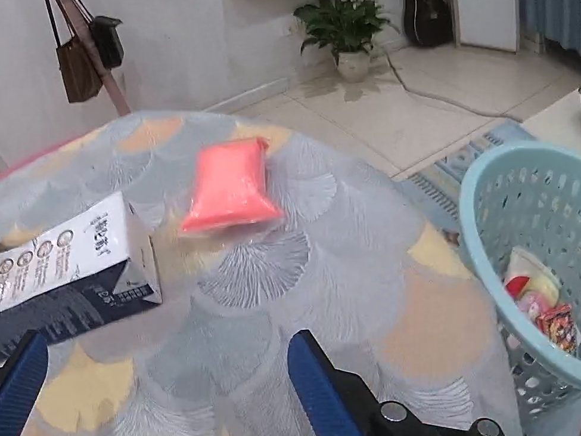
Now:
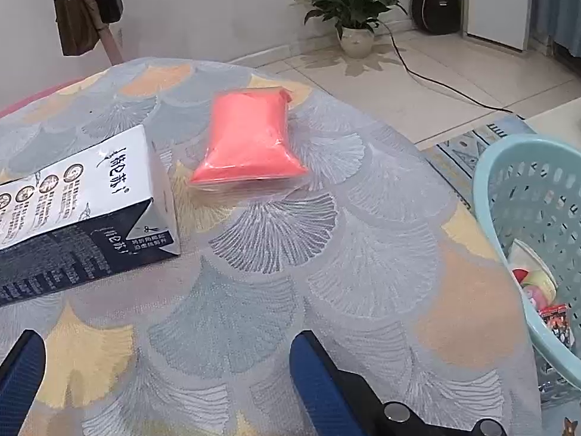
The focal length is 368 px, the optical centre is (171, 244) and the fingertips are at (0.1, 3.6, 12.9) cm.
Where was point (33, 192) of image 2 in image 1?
[32, 256]
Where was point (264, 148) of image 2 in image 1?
[242, 197]
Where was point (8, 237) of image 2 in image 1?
[13, 297]
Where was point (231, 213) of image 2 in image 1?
[217, 256]
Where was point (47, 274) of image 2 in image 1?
[49, 327]
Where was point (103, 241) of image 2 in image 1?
[93, 296]
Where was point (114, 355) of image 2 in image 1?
[116, 385]
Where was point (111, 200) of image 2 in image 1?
[96, 262]
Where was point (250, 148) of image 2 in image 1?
[229, 198]
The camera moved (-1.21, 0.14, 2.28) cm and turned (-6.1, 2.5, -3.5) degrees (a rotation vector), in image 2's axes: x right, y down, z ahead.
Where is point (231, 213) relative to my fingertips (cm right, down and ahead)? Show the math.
Match in image 1: (217, 256)
Lens distortion: small
Without the rotation = (217, 256) rotated by (6.1, -2.5, 3.5) degrees = (201, 219)
Shift in x = 201 - 231 = -30 px
Pixels from centre = 201 - 171 = 30 px
Depth = (focal length * move right - pixels from centre * move ahead) / shift = (368 * (-1.21) - 30 * 2.28) / (-30) = (-445.28 - 68.4) / (-30) = -513.68 / (-30) = 17.1 cm
Right of the camera = (x - centre x) * depth / focal length = (231 - 171) * 17.1 / 368 = 2.8 cm
Down from the camera = (y - centre y) * depth / focal length = (213 - 244) * 17.1 / 368 = -1.4 cm
From the fingertips = (right, down, depth) - fingertips = (2.8, -1.4, 17.1) - (0.1, 3.6, 12.9) = (2.7, -5.0, 4.2) cm
Between the fingers? no
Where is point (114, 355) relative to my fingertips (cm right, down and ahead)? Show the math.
Match in image 1: (116, 385)
Lens distortion: small
Without the rotation = (116, 385) rotated by (6.1, -2.5, 3.5) degrees = (94, 339)
Shift in x = 94 - 114 = -20 px
Pixels from centre = 94 - 171 = -77 px
Depth = (focal length * move right - pixels from centre * move ahead) / shift = (368 * (-1.21) - (-77) * 2.28) / (-20) = (-445.28 - (-175.56)) / (-20) = -269.72 / (-20) = 13.5 cm
Right of the camera: about -2.2 cm
Down from the camera: about 4.2 cm
From the fingertips = (right, down, depth) - fingertips = (-2.2, 4.2, 13.5) - (0.1, 3.6, 12.9) = (-2.3, 0.6, 0.6) cm
Between the fingers? maybe
